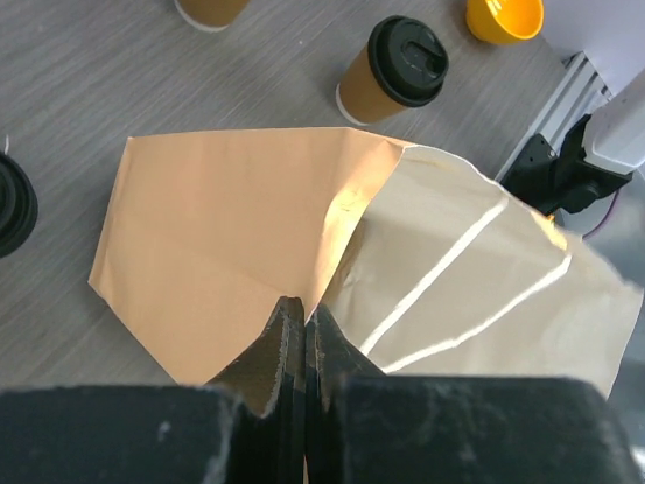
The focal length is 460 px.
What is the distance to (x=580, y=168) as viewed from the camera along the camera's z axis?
502 millimetres

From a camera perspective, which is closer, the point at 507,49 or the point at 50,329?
the point at 50,329

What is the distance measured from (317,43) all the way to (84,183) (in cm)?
29.5

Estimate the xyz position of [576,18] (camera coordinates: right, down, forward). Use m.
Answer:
(0.400, -0.352, 0.727)

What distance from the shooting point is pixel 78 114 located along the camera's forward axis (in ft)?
1.28

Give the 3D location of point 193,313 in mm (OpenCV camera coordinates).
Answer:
(-59, 33, 208)

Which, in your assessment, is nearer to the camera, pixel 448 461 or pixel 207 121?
pixel 448 461

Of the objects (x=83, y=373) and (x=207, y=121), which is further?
(x=207, y=121)

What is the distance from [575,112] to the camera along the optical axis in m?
0.73

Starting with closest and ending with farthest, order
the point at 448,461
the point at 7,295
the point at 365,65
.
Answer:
the point at 448,461, the point at 7,295, the point at 365,65

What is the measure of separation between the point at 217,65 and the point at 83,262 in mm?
231

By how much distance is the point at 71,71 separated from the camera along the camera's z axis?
39.4 cm

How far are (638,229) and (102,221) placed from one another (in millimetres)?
802

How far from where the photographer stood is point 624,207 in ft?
2.46

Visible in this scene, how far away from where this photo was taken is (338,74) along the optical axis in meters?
0.53

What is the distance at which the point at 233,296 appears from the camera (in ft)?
0.60

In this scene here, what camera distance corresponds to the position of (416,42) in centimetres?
44.1

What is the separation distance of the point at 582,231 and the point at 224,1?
1.926ft

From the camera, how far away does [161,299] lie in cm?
23.6

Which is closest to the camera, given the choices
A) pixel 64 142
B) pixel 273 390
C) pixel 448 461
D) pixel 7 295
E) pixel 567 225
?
pixel 448 461

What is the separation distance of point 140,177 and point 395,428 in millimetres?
283

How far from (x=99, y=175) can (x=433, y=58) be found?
33.1 centimetres

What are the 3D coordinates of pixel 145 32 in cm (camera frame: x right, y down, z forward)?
(-16.8, -19.8, 43.0)
